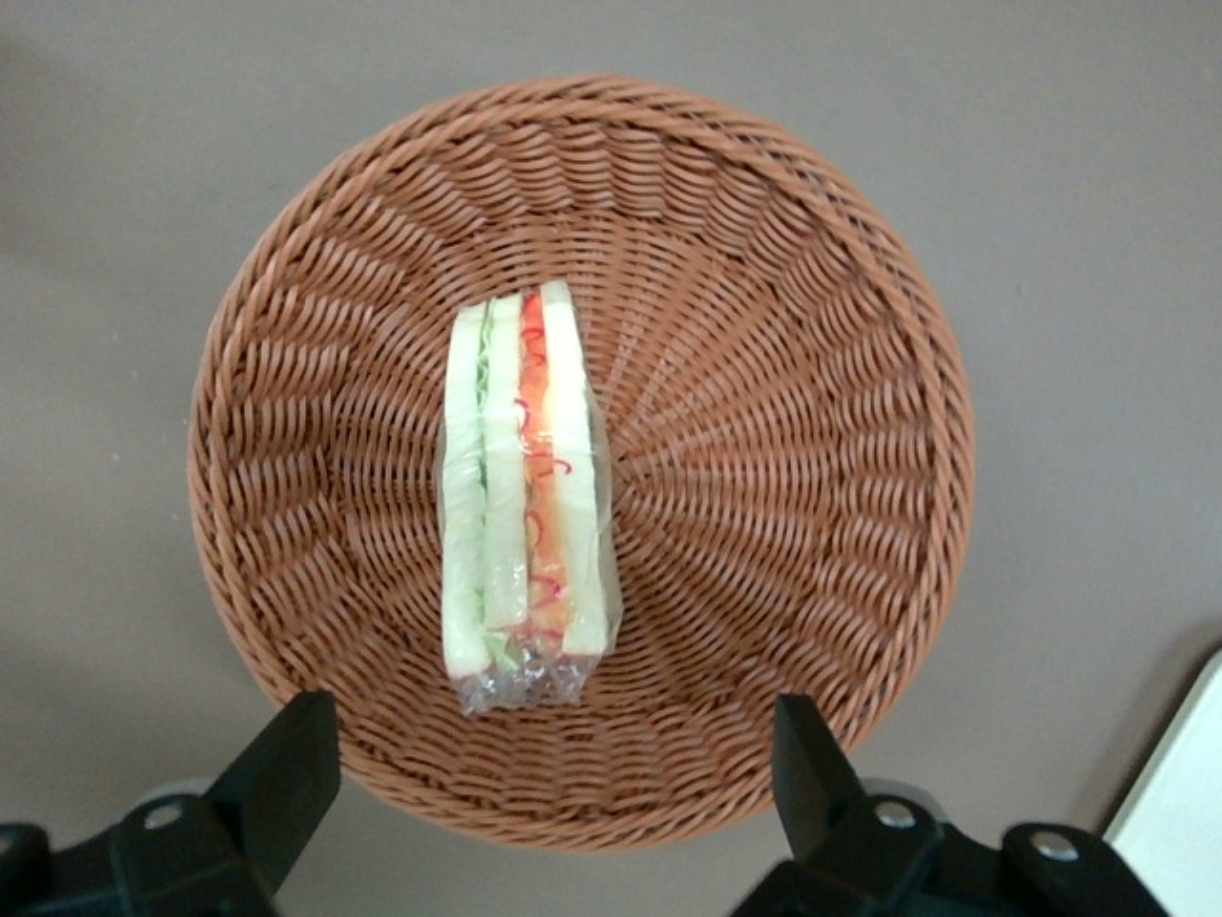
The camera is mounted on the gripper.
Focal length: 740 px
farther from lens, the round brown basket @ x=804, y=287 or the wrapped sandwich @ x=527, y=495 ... the round brown basket
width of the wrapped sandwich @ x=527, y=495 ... 5.4 centimeters
